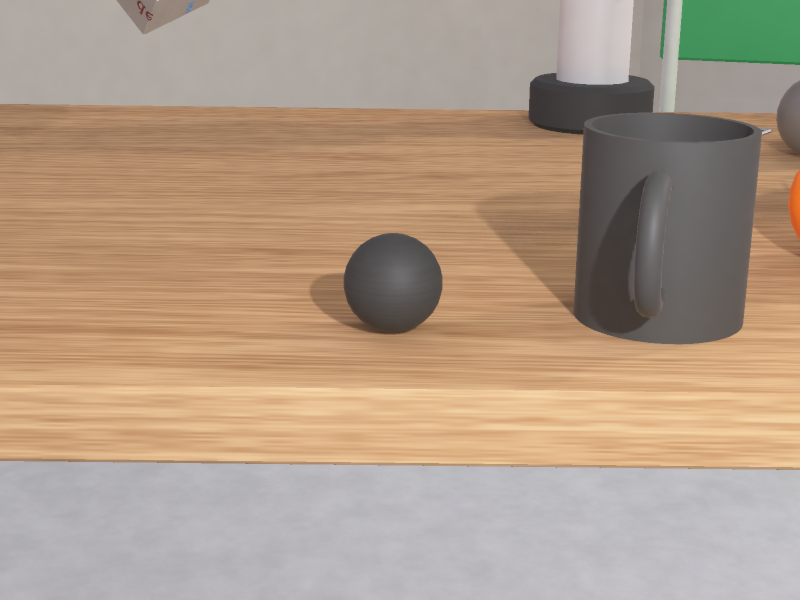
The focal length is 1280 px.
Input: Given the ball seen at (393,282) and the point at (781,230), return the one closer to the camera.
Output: That would be the ball seen at (393,282).
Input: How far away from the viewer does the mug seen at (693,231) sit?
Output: Somewhere near 491 millimetres.
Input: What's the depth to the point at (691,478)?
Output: Looks like 2008 millimetres.
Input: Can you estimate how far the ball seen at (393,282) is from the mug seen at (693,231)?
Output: 117 millimetres or so.
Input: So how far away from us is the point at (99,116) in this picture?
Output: 995 millimetres, roughly.
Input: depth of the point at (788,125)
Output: Estimated at 849 millimetres.
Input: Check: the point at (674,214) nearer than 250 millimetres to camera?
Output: no
